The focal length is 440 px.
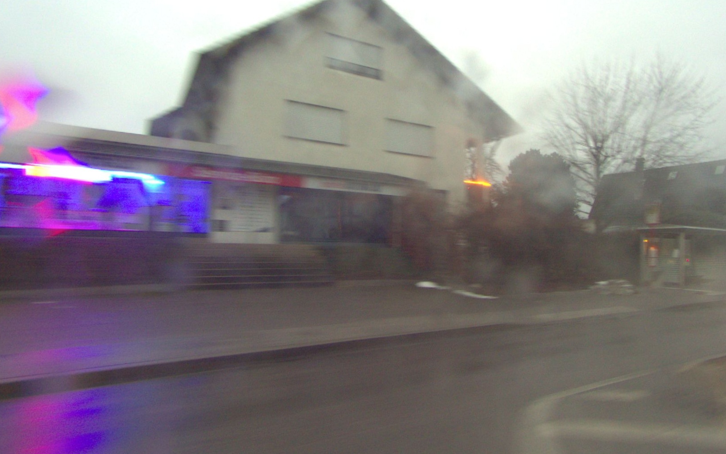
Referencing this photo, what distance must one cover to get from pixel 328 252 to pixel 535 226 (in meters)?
7.57

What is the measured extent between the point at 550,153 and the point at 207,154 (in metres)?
18.1

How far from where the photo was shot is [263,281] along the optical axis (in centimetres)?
1318

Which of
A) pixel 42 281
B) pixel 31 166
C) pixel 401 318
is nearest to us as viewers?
pixel 401 318

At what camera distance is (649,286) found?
51.3 feet

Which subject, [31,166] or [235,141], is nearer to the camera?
[31,166]

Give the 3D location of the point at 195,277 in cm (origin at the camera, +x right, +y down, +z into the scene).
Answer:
(-473, 137, 1252)

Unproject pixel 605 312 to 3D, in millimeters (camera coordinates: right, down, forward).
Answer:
(6131, 2086, 10849)

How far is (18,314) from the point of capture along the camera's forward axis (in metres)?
8.64

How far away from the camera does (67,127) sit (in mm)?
13113

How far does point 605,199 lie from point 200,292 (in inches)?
790

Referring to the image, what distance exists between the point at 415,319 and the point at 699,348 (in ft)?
15.6

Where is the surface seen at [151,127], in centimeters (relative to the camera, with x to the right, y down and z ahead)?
(-665, -300, 1417)

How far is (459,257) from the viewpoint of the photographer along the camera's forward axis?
47.3 ft

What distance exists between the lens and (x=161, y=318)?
28.4ft

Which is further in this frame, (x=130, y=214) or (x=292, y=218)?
(x=292, y=218)

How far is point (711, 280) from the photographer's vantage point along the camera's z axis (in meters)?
5.42

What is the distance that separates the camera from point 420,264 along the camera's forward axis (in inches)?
634

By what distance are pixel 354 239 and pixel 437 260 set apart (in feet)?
11.4

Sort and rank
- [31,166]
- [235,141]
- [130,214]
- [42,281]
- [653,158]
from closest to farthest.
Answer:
[42,281], [31,166], [130,214], [235,141], [653,158]

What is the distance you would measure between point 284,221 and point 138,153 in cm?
514

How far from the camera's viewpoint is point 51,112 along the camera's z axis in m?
13.0

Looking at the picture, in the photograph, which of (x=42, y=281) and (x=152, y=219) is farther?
(x=152, y=219)
